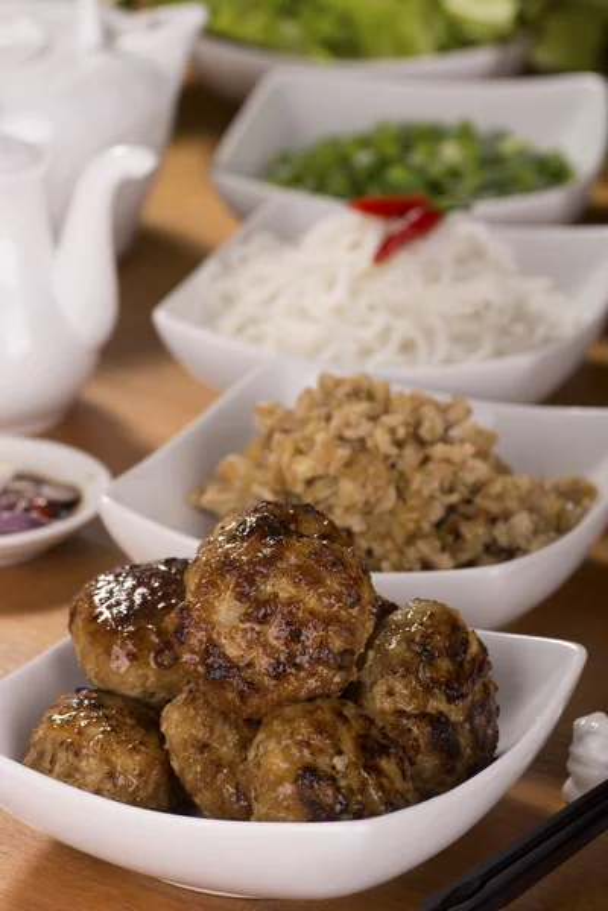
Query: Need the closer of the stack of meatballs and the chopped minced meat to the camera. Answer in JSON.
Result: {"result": "stack of meatballs"}
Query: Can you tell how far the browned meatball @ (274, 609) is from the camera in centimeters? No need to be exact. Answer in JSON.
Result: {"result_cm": 49}
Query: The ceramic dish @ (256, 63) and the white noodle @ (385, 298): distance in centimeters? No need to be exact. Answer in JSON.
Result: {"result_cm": 28}
